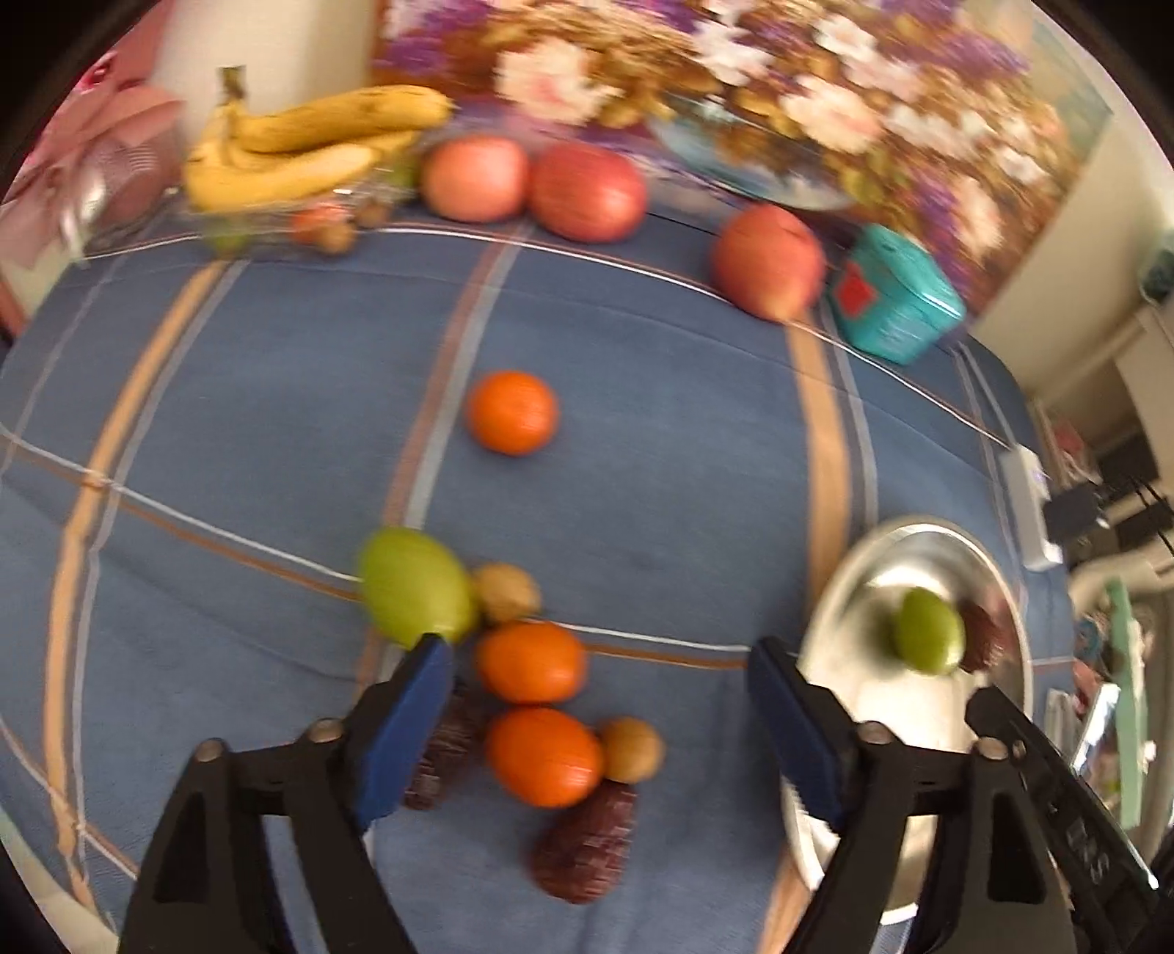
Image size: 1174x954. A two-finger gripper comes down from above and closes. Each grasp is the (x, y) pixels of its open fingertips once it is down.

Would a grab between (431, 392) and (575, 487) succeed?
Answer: Yes

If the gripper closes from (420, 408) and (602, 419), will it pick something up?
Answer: Yes

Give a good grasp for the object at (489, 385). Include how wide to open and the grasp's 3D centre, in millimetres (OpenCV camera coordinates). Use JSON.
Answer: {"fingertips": [[447, 420], [574, 427]], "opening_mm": 57, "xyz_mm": [-36, -40, 192]}

